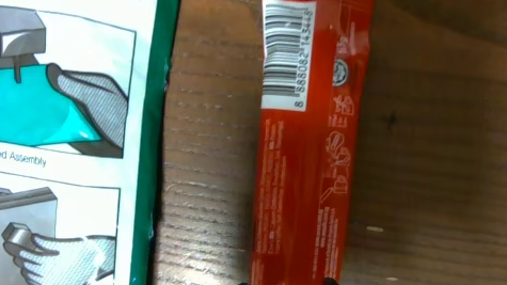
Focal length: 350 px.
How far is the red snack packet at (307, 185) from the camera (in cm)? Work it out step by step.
Real size ≈ 2.7 cm
Edge pixels: (256, 183), (349, 187)
Size in the image = √((349 - 256)² + (187 - 183)²) = 93 px
Distance = focal length × real size / size in the image = 350 × 2.7 / 93 = 10.2 cm
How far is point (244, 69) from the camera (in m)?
0.109
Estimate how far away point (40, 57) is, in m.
0.097
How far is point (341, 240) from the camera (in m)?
0.102
